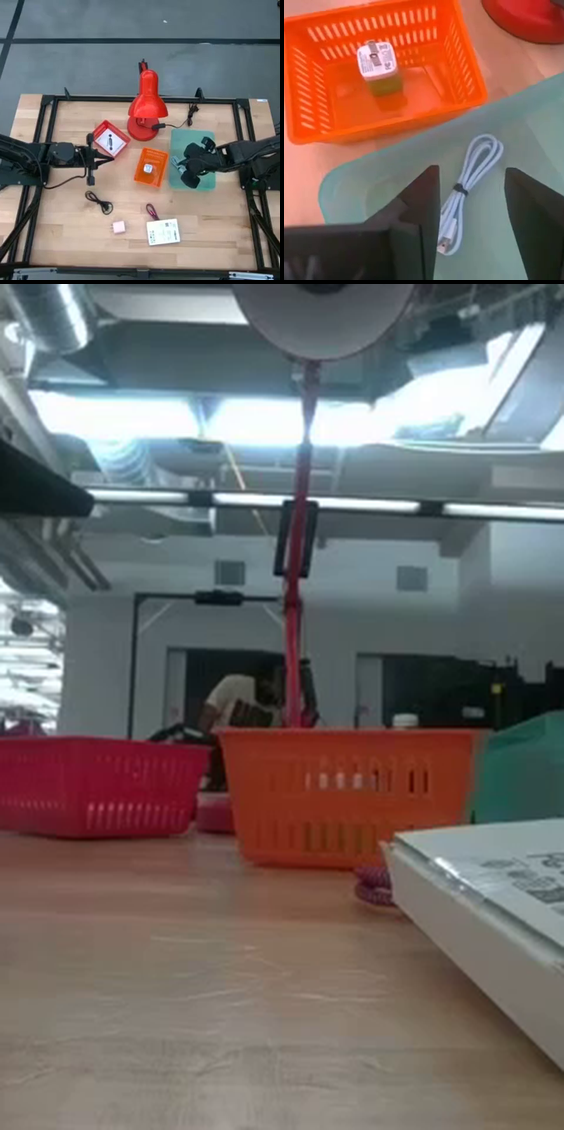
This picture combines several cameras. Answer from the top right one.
What is the projected distance from the fingertips to the white charger near (379,63) along the approach direction? I need it in m. No need to be exact.
Answer: roughly 0.14 m
teleop check: sideways distance from claw to the white charger near (379,63)? I need it in m. No need to be exact.
Answer: left by 0.07 m
